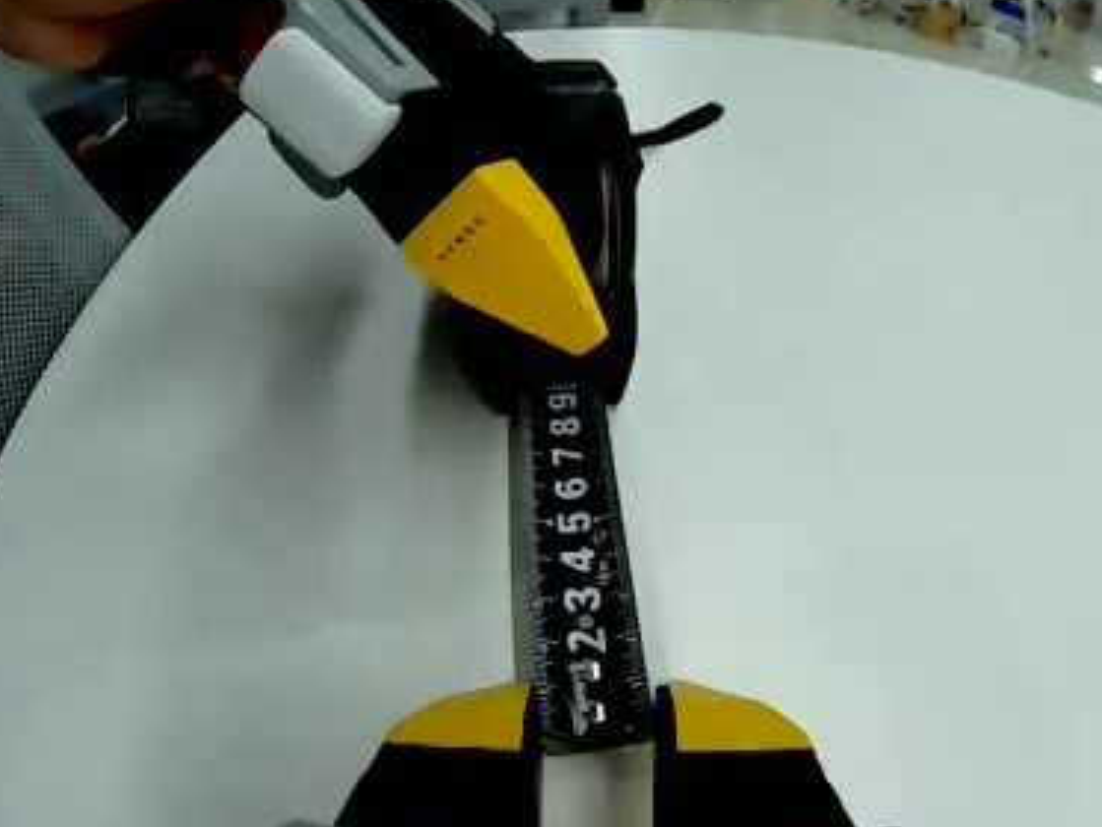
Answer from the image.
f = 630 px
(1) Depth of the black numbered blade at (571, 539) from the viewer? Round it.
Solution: Looking through the camera, the black numbered blade at (571, 539) is about 5 inches away.
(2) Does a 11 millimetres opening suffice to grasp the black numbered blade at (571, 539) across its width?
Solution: no
